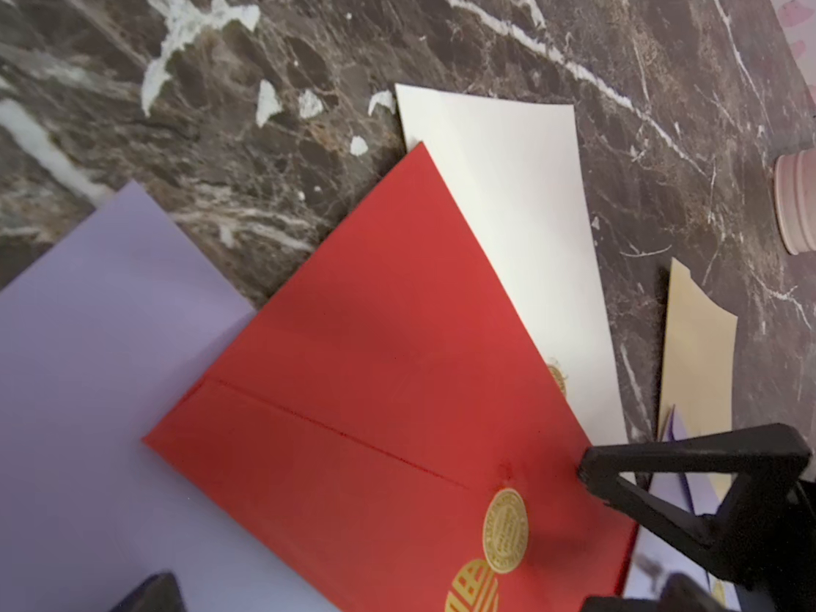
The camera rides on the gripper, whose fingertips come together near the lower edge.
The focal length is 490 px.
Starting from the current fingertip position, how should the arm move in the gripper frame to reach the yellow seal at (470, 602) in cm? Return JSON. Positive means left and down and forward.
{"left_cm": -1.7, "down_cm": 6.1, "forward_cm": 4.2}
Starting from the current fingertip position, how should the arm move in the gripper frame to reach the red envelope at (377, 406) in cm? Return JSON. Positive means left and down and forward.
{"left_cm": 1.2, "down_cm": -0.3, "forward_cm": 5.4}
